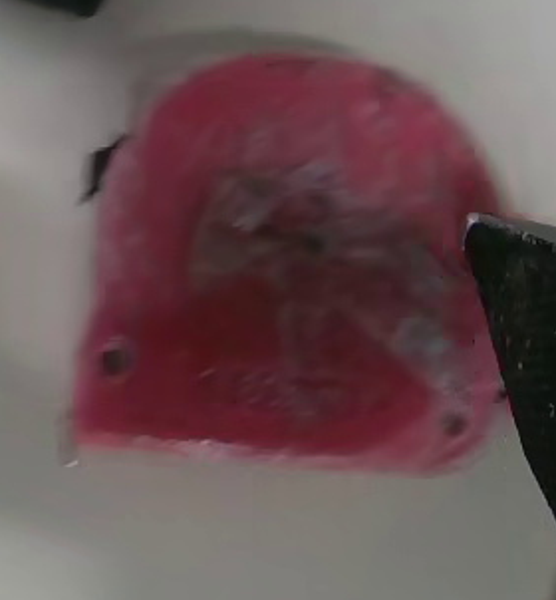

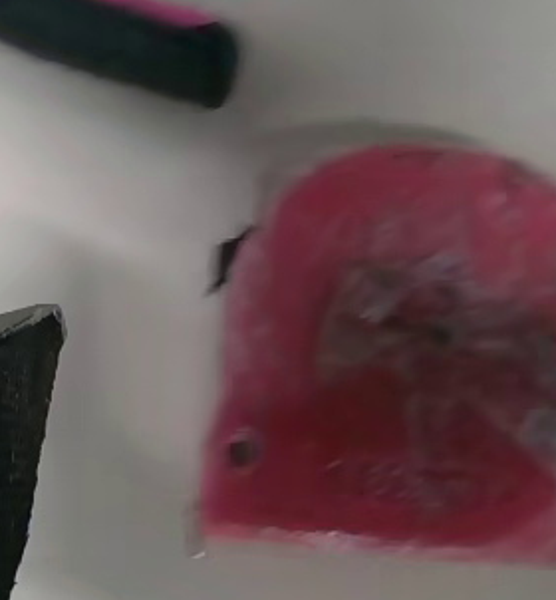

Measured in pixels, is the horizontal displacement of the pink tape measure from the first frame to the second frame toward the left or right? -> Right
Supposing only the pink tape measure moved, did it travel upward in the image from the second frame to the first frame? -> Yes
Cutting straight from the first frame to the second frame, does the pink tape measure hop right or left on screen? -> Right
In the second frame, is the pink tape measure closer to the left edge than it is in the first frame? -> No
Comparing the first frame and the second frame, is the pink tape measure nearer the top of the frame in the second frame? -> No
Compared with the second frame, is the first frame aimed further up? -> No
